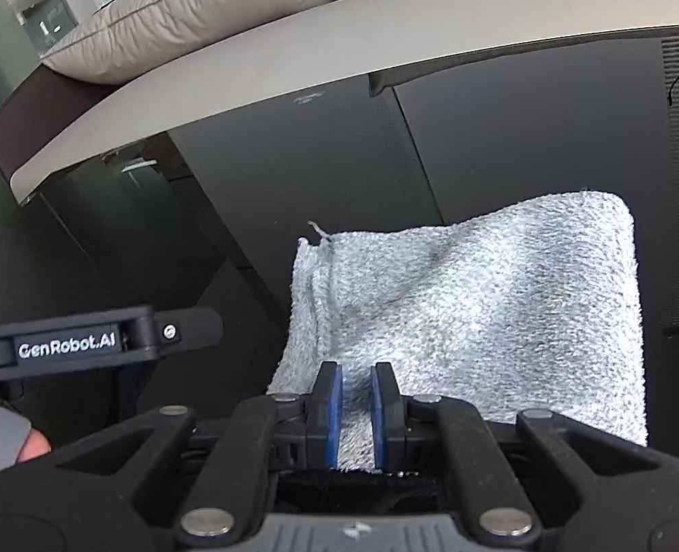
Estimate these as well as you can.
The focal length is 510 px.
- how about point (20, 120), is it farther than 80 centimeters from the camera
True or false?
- true
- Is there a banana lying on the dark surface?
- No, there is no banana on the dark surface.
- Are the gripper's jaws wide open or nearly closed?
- Nearly closed
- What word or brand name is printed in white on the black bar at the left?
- The black bar is marked "GenRobot.AI".
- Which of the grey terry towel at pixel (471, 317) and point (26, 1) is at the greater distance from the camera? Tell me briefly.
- Point (26, 1), by depth.
